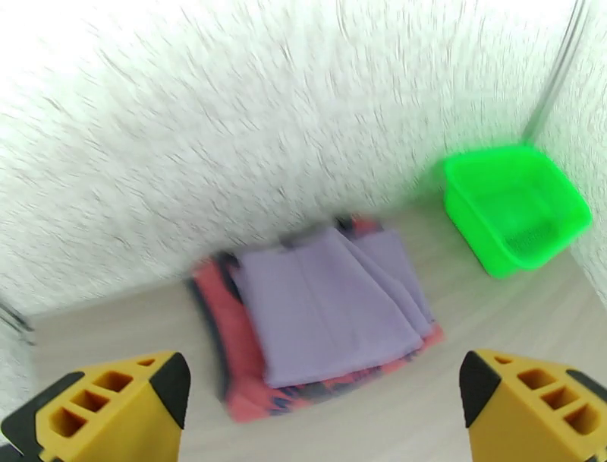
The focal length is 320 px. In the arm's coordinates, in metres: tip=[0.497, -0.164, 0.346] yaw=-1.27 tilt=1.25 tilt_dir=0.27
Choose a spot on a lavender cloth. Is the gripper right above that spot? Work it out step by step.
Lavender cloth: pixel (333, 305)
Spot straight below the gripper: (292, 446)
Offset right in the image ≈ 0.046 m
Offset up in the image ≈ 0.179 m
Image right, in the arm's axes = (cos(yaw), sin(yaw)) = (cos(-1.27), sin(-1.27)) = (0.296, -0.955)
Image up, in the arm's axes = (-sin(yaw), cos(yaw)) = (0.955, 0.296)
Move = offset right × image right + offset up × image up = 0.046 × (0.296, -0.955) + 0.179 × (0.955, 0.296) = (0.185, 0.009) m
Goal = tip + move = (0.497, -0.164) + (0.185, 0.009) = (0.682, -0.155) m
Distance to move = √(0.185² + 0.009²) = 0.185 m
Lined up (within 0.02 m)? 0.185 ≥ 0.02, so no
